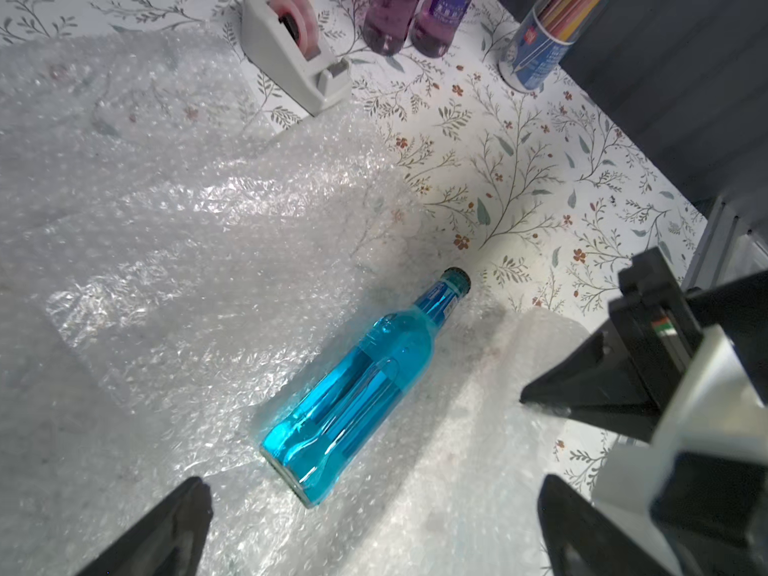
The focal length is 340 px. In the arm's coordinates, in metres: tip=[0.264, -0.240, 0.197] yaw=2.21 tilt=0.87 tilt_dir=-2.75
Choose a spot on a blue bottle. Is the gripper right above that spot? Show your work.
Blue bottle: pixel (312, 446)
Where the gripper would land: (314, 463)
Offset right in the image ≈ -0.002 m
Offset up in the image ≈ 0.009 m
Image right, in the arm's axes = (cos(yaw), sin(yaw)) = (cos(2.21), sin(2.21)) = (-0.597, 0.803)
Image up, in the arm's axes = (-sin(yaw), cos(yaw)) = (-0.803, -0.597)
Move = offset right × image right + offset up × image up = -0.002 × (-0.597, 0.803) + 0.009 × (-0.803, -0.597) = (-0.006, -0.007) m
New position = tip + move = (0.264, -0.240) + (-0.006, -0.007) = (0.258, -0.247) m
Length of the move = √((-0.006)² + (-0.007)²) = 0.009 m
Lined up (within 0.02 m)? 0.009 < 0.02, so yes
